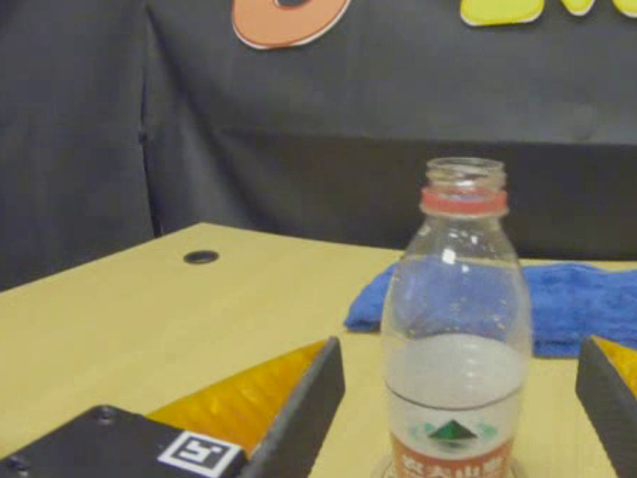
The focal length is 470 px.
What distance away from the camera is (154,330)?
471mm

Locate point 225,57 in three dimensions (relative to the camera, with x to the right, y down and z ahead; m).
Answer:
(-0.209, -0.392, 0.845)

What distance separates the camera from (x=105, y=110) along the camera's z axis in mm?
1023

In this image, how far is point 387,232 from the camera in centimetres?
71.2

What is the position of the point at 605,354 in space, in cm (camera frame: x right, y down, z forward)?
(8.2, 4.5, 11.6)

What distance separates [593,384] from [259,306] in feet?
1.440

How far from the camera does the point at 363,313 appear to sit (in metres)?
0.431

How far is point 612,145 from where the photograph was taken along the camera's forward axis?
439 millimetres

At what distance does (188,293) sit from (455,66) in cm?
48.6

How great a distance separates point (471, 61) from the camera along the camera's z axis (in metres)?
0.524

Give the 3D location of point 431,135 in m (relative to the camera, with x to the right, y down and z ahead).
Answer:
(0.152, -0.159, 0.591)

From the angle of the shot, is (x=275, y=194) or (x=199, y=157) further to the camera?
(x=199, y=157)

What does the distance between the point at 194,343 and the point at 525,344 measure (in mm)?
362

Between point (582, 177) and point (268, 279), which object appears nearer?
point (582, 177)

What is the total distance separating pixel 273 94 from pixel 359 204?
0.271m

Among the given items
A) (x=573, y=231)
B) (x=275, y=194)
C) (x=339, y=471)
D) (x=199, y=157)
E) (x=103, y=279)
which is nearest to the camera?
(x=339, y=471)

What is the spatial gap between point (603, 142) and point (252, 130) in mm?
607

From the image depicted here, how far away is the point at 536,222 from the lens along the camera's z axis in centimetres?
55.1

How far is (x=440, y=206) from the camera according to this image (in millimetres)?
154

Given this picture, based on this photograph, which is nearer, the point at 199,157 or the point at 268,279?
the point at 268,279

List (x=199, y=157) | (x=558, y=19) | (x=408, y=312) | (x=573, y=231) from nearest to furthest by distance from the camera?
(x=408, y=312), (x=558, y=19), (x=573, y=231), (x=199, y=157)

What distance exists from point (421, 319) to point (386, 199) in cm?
54.1

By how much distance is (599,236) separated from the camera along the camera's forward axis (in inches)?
20.04
